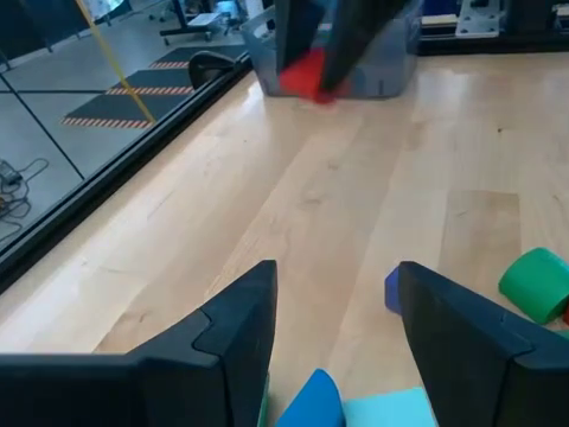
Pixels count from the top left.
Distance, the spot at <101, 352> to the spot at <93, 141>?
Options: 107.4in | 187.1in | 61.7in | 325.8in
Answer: 107.4in
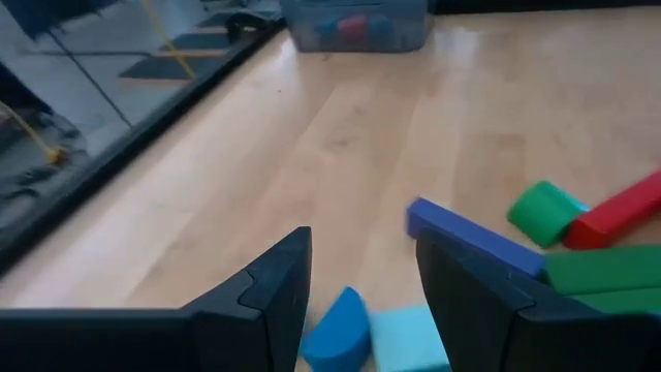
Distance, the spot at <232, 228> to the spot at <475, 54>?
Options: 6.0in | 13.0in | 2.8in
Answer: 13.0in
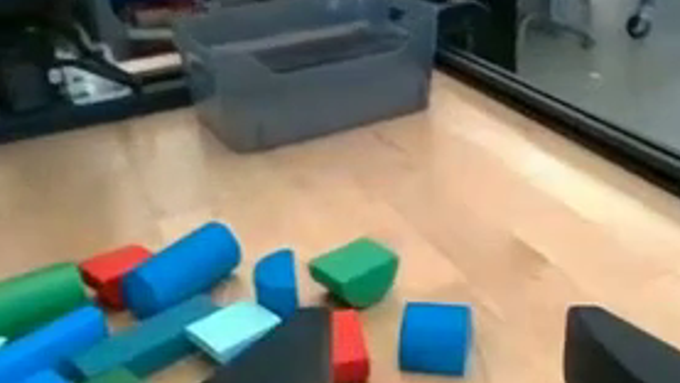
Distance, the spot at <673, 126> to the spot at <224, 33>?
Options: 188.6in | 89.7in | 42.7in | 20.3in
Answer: 89.7in
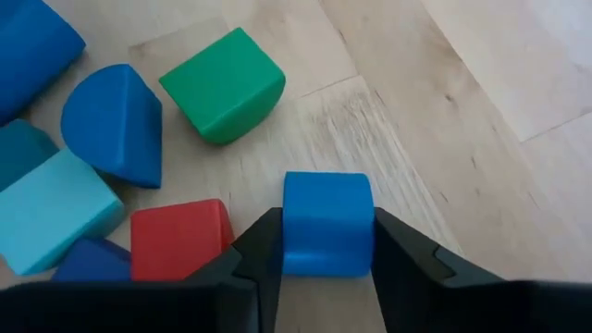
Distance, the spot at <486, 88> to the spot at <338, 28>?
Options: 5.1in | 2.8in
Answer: 2.8in
